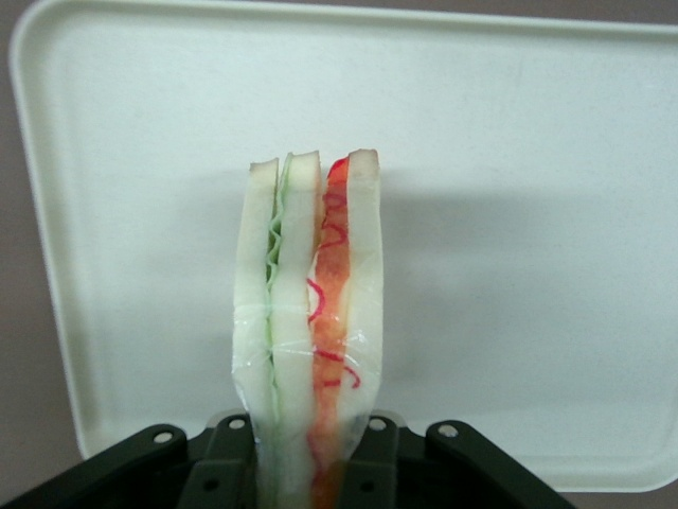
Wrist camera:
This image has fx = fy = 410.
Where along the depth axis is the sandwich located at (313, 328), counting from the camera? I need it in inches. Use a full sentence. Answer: Measured from the camera, the sandwich located at (313, 328) is 4.4in away.
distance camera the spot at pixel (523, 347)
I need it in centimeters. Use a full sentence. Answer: The z-distance from the camera to the spot at pixel (523, 347) is 24.1cm.
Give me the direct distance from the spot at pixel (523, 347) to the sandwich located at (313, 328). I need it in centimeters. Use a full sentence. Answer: A straight line from the spot at pixel (523, 347) to the sandwich located at (313, 328) would be 17.6cm long.
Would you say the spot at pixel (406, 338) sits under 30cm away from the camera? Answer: Yes.
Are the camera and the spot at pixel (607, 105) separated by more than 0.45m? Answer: No.
